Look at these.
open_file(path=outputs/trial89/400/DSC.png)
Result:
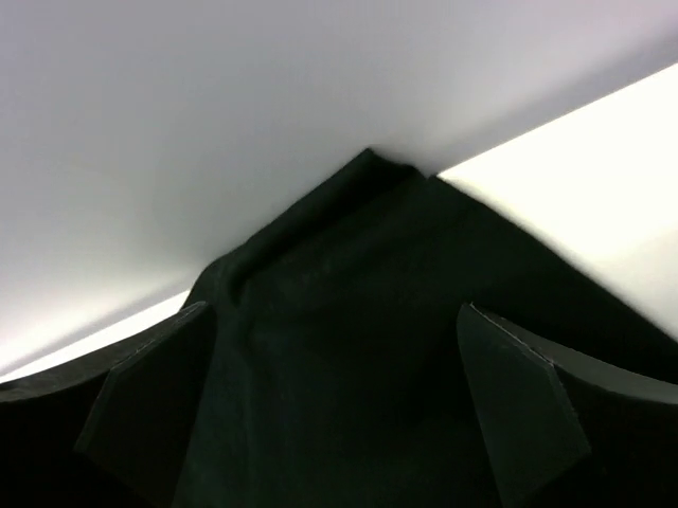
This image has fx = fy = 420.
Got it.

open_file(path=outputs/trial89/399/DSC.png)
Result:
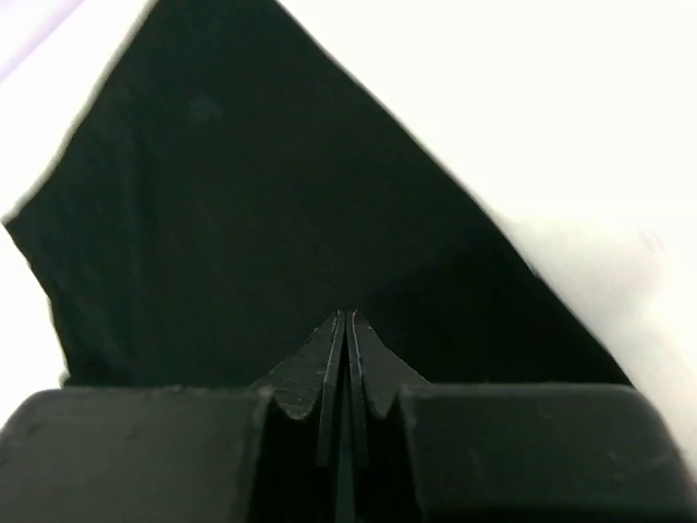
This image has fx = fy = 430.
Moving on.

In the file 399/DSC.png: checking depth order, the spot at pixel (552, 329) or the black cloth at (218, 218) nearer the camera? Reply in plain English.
The spot at pixel (552, 329) is closest.
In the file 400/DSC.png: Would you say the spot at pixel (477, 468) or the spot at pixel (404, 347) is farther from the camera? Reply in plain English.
The spot at pixel (404, 347) is the farther one.
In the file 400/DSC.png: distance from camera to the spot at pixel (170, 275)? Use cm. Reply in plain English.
About 24 centimeters.
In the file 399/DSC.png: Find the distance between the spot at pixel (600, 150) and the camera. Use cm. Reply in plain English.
16 centimeters or so.
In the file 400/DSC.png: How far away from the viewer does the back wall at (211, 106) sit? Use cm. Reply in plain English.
Its depth is about 13 centimeters.
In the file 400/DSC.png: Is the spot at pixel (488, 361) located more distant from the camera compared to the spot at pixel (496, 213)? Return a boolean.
false
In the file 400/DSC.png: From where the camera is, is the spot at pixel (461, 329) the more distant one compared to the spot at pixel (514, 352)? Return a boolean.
true
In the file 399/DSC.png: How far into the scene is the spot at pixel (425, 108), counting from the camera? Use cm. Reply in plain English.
The depth is 18 centimeters.
